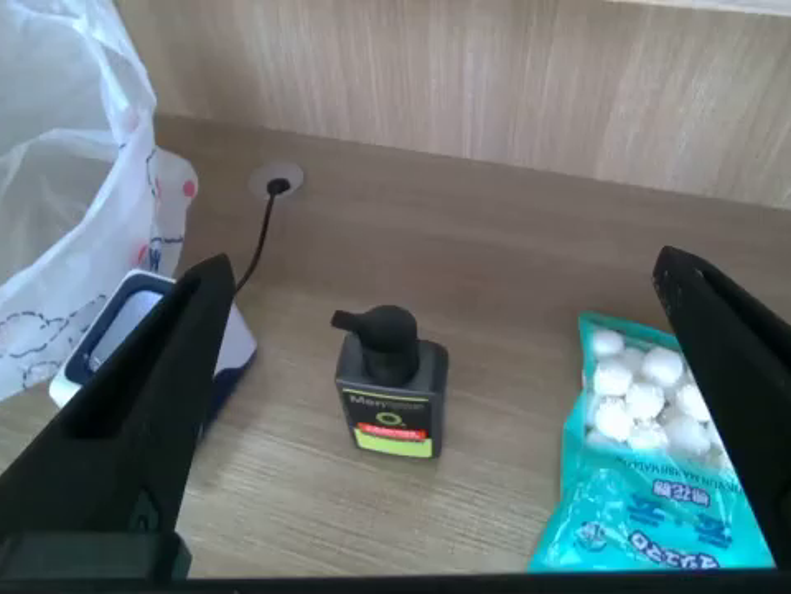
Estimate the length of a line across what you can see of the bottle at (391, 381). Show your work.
Physical span ≈ 6.4 cm
Edge pixels: (336, 381), (445, 381)
Apparent span = 445 - 336 = 109 px
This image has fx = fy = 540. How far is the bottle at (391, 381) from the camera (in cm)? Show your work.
Depth = focal length * physical span / apparent span = 540 * 6.4 / 109 = 31.7 cm
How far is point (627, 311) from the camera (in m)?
0.47
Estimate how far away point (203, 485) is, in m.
0.38
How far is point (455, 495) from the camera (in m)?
0.38
